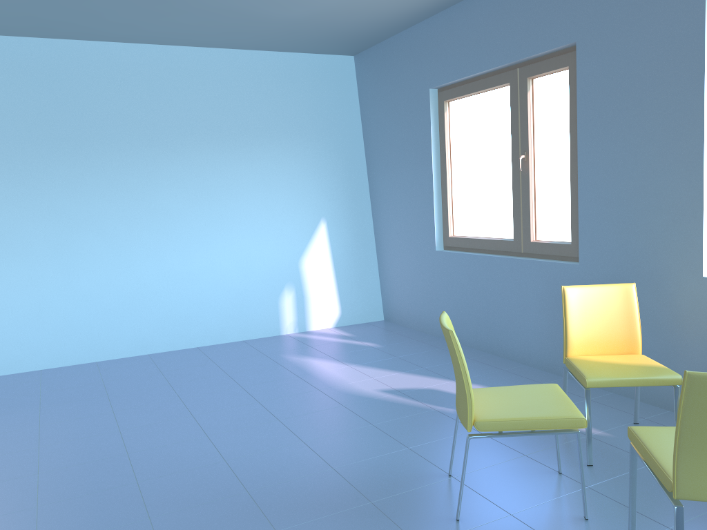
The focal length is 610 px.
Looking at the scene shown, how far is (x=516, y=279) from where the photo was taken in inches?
161

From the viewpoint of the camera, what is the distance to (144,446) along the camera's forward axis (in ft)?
10.0

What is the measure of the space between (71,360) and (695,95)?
14.7 ft

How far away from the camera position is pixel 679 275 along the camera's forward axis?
9.90ft

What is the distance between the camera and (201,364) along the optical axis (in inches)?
179

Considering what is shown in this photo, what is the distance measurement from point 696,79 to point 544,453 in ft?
6.11

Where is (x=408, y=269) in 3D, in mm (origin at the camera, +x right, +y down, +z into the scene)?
(476, 39, 5307)

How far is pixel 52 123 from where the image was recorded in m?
4.64

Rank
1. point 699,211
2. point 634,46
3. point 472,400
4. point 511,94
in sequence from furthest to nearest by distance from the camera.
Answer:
point 511,94 → point 634,46 → point 699,211 → point 472,400

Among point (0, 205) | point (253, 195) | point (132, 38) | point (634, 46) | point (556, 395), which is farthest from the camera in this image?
point (253, 195)

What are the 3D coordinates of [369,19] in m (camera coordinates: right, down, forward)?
(0.12, -1.86, 4.63)

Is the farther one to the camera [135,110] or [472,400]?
[135,110]

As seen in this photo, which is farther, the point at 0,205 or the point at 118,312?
the point at 118,312

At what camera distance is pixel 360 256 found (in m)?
5.72

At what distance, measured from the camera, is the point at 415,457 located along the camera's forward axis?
2.76 metres

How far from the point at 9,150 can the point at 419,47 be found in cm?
319

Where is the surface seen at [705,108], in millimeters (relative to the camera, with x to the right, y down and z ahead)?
(1622, -724, 2824)

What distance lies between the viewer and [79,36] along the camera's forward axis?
184 inches

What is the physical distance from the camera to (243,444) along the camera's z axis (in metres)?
3.02

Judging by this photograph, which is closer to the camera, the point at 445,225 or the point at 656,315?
the point at 656,315

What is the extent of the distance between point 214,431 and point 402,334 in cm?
229

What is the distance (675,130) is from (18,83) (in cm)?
440

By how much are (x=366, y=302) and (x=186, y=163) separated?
2.02m
